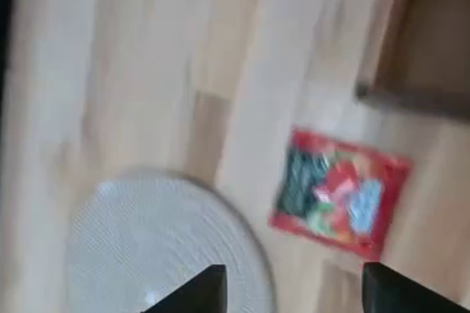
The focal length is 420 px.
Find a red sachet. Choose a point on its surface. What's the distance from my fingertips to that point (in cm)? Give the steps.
Where the fingertips would meet: pixel (297, 284), depth ≈ 11.0 cm
Red sachet: pixel (342, 208), depth ≈ 25.8 cm
Forward = object depth - fingertip depth = 25.8 - 11.0 = 14.8 cm
Right of the fingertips ≈ 4.2 cm
Down from the fingertips ≈ -2.1 cm
Straight-line distance = √(forward² + right² + down²) = √(14.8² + 4.2² + (-2.1)²) = 15.5 cm
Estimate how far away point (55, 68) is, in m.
0.339
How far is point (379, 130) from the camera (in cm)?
24.5
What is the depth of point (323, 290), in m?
0.276
